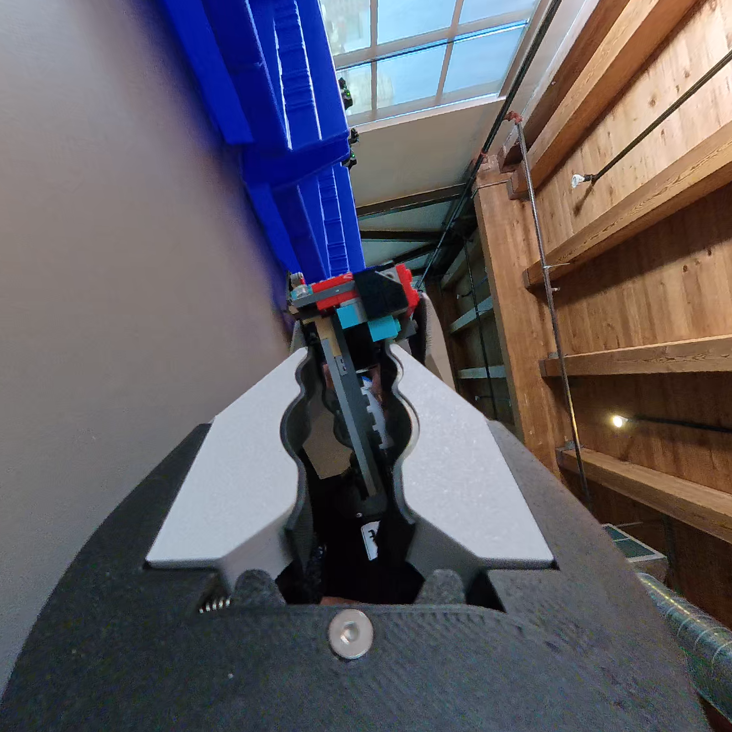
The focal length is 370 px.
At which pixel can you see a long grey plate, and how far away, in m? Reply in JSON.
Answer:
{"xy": [352, 403], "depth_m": 0.131}

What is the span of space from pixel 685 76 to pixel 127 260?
4.079 m

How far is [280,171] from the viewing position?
339 mm

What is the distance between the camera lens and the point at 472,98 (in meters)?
4.155

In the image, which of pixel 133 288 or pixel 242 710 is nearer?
pixel 242 710

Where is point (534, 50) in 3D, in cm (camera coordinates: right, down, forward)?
(135.5, -254.8, 324.0)

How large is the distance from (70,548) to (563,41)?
4838 mm

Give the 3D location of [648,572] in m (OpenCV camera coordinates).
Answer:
(2.176, 1.619, 2.877)

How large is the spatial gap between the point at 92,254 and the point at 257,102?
0.215 meters

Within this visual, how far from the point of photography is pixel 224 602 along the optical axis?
0.062 m

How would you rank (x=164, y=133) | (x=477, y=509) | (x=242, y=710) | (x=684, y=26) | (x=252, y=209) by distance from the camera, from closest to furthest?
(x=242, y=710), (x=477, y=509), (x=164, y=133), (x=252, y=209), (x=684, y=26)

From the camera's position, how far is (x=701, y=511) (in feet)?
9.250

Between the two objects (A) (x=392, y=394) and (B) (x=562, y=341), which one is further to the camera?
(B) (x=562, y=341)

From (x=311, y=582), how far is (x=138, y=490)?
0.181 m

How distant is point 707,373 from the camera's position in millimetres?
2976

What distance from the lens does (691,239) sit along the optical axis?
9.719ft

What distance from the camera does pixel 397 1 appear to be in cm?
299.2

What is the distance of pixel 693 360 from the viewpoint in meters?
2.712

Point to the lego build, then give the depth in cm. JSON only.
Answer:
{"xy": [357, 299], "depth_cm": 13.7}
